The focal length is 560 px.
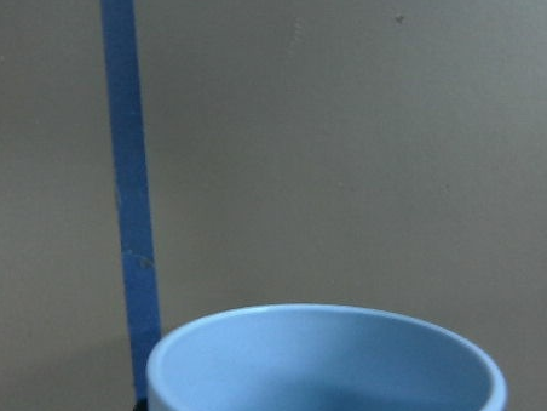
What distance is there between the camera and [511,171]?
202 millimetres

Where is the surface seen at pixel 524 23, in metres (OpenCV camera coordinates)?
(0.089, -0.064, 0.200)

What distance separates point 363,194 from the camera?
0.629ft

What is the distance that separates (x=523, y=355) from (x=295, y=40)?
0.139 m

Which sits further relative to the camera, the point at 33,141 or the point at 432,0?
the point at 432,0

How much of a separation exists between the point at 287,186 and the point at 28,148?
82 mm

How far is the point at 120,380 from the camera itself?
0.586 ft

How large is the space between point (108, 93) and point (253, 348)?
9.0cm

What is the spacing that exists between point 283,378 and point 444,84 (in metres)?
0.113

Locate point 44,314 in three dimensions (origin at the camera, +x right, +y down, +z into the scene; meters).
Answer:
(-0.071, 0.034, 0.174)

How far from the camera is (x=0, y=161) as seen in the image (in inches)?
6.68

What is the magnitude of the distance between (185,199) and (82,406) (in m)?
0.073

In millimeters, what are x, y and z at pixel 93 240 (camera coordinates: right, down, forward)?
(-56, 11, 176)

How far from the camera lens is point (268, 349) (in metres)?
0.166

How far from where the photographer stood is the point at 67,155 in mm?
173

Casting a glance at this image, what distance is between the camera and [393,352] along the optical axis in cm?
17.2

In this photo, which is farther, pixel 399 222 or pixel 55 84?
pixel 399 222

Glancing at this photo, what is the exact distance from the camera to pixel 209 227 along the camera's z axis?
0.598ft

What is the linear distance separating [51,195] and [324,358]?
0.097m

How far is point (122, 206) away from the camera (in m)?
0.177

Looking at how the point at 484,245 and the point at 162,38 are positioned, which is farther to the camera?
the point at 484,245
